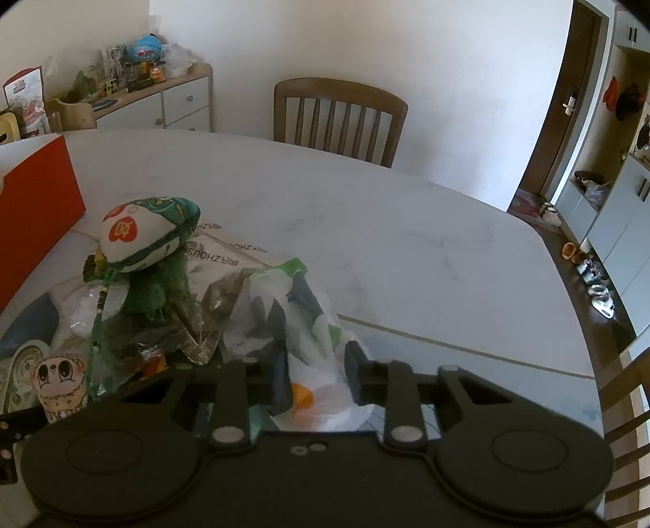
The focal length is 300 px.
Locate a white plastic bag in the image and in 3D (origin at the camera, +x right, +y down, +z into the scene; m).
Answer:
(293, 309), at (-0.009, 0.013, 0.127)

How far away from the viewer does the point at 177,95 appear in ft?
2.372

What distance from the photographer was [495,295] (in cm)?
23.5

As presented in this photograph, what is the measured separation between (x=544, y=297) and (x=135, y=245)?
1.138 ft

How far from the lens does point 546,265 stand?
281mm

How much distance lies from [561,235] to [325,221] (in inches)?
85.76

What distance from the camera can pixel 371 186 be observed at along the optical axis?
1.109 feet

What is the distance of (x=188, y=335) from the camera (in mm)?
153

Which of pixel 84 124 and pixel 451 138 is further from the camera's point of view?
pixel 451 138

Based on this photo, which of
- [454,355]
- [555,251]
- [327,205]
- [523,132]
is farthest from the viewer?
[555,251]

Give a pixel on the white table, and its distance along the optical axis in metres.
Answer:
(366,228), 0.280 metres

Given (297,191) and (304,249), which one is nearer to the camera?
(304,249)

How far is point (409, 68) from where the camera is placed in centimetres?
70.2

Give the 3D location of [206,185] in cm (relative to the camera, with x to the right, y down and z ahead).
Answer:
(-12.1, -10.3, 31.4)

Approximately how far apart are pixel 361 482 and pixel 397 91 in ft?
3.158

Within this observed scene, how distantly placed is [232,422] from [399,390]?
44mm

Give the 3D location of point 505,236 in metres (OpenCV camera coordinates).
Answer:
(0.222, -0.048, 0.303)

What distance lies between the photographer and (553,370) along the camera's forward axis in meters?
0.184

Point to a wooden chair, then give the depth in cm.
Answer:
[339,91], 76.5 cm

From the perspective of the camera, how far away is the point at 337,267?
0.240 metres
